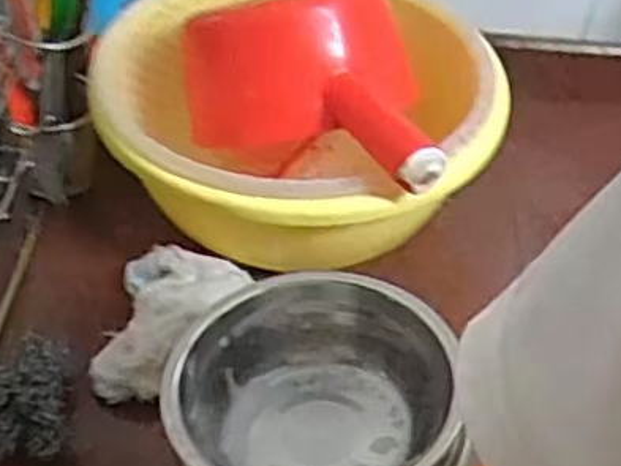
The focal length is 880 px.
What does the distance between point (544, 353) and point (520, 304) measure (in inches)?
0.96

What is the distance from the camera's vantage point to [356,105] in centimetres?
60.7

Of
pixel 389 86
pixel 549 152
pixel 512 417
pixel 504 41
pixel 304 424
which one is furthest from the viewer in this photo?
pixel 549 152

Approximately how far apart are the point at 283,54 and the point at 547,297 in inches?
13.75

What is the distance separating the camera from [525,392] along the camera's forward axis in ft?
1.056

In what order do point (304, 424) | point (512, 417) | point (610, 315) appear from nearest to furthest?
point (610, 315), point (512, 417), point (304, 424)

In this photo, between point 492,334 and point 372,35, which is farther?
point 372,35

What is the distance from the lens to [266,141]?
70.4 cm

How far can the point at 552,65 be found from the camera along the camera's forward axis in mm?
856

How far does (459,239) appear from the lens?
0.740 metres

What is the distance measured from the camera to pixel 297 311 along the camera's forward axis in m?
0.520

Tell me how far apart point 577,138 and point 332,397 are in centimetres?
52.6

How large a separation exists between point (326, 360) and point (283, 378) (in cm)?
2.7

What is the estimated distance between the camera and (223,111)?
0.688 m

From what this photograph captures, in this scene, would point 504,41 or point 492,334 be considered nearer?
point 492,334

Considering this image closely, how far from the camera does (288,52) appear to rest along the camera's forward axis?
0.619m

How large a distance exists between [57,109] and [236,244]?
0.179 m

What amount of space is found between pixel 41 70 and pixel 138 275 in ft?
0.558

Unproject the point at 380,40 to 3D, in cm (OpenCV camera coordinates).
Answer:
(5.4, -14.9, 68.2)

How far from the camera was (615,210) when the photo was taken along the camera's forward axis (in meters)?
0.298

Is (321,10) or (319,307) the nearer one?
(319,307)

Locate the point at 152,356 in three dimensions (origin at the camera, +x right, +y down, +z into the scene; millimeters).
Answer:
(-107, 83, 594)

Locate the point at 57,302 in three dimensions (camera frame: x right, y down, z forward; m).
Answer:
(-0.229, 0.063, 0.800)
